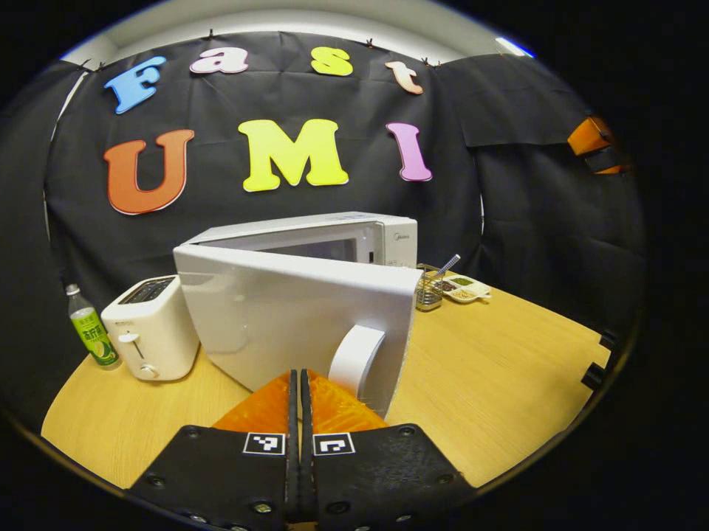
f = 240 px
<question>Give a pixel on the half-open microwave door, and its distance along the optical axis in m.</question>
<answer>x=292, y=317, 0.162m</answer>
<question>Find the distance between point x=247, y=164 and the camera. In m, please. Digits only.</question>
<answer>0.593</answer>
